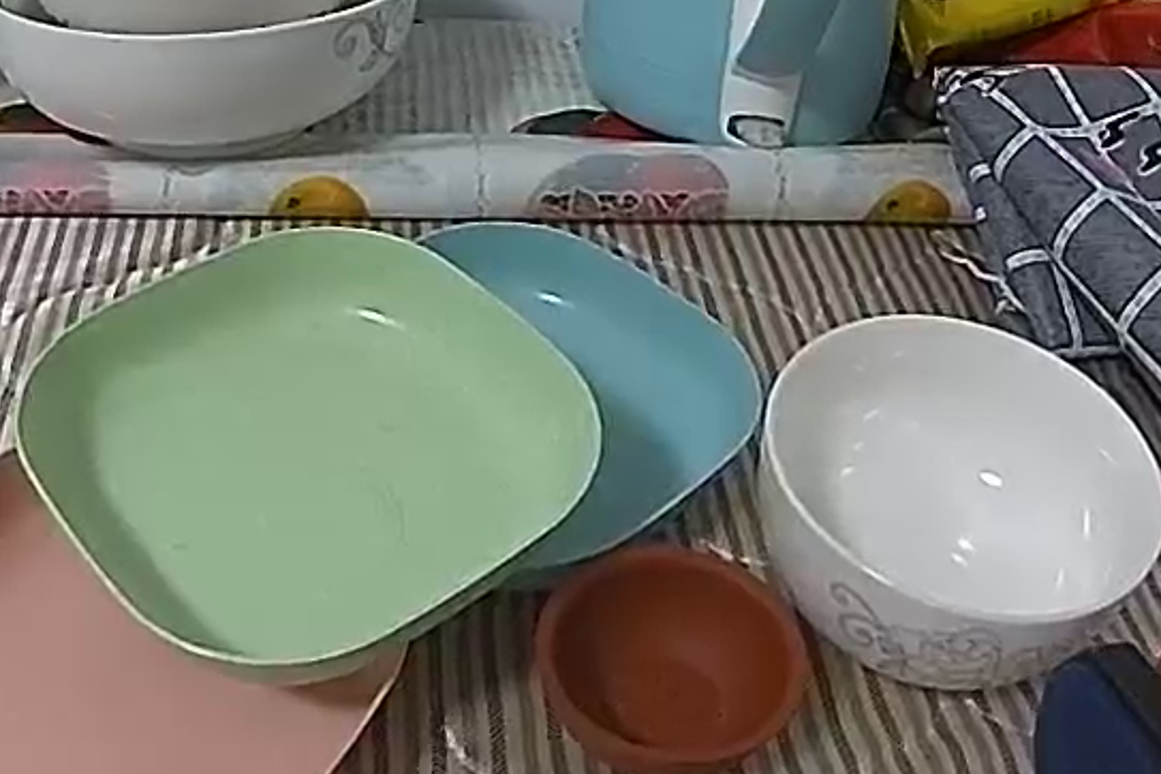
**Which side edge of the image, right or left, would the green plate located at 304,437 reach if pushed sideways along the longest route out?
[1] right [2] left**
[1] right

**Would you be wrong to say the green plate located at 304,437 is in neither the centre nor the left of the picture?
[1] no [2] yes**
[2] yes

